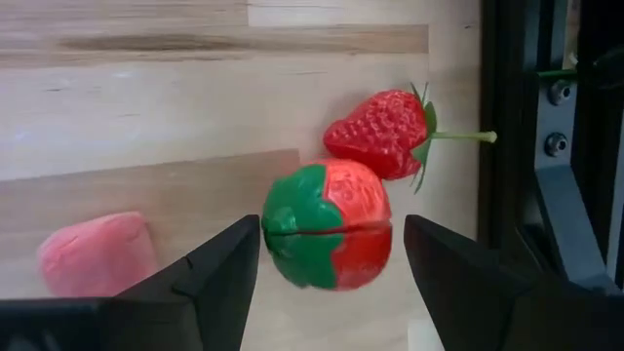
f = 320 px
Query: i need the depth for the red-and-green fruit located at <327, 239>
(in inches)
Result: The depth is 3.5 inches.
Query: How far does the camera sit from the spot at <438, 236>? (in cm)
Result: 8.6 centimetres.
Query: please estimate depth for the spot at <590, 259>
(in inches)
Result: It's roughly 4.4 inches from the lens.
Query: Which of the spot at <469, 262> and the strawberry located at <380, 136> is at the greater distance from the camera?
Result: The strawberry located at <380, 136>, I'd say.
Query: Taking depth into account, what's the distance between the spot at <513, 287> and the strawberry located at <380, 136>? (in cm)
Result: approx 5.7 centimetres
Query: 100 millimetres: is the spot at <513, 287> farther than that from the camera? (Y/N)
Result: N
